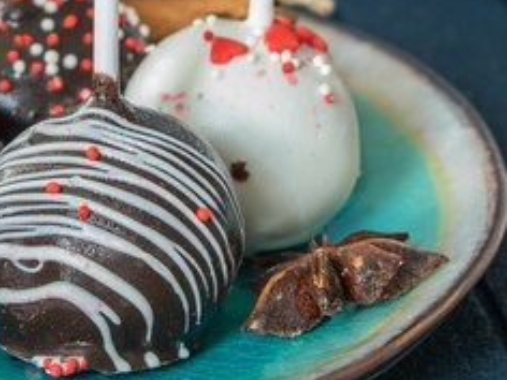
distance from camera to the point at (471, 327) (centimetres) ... 44.4
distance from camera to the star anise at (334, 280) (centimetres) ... 41.6
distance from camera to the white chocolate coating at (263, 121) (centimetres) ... 43.6
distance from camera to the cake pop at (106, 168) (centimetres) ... 40.5
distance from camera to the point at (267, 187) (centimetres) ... 43.6
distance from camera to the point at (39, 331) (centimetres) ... 40.1
